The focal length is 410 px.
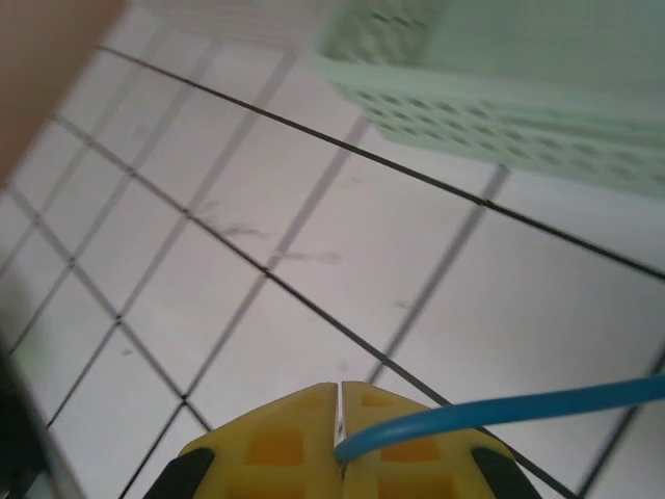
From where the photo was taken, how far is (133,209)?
359 mm

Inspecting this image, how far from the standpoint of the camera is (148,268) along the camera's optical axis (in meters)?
0.33

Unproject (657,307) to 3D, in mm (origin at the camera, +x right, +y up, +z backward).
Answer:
(139, -23, -173)

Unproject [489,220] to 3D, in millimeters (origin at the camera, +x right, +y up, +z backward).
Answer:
(84, 17, -217)

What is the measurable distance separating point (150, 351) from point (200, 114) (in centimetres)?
20.4

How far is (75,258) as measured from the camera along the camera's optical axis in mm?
376

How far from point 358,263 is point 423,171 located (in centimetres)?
6.7

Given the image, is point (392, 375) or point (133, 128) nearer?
point (392, 375)

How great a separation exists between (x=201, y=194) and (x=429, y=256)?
0.632 feet

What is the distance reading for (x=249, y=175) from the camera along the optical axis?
0.31 meters

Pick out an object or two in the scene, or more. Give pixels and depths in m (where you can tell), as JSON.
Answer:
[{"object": "desk", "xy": [312, 260], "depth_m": 0.259}, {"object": "blue cable", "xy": [499, 411]}]

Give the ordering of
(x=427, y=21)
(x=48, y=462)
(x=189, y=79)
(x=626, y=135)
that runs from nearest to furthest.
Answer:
1. (x=626, y=135)
2. (x=427, y=21)
3. (x=48, y=462)
4. (x=189, y=79)

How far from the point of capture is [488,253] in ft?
0.69

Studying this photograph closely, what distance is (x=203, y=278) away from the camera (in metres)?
0.29

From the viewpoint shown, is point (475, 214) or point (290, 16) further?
point (290, 16)

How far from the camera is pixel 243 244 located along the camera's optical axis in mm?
288

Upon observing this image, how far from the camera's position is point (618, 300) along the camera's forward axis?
0.590 feet

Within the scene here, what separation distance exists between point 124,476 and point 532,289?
0.28 meters
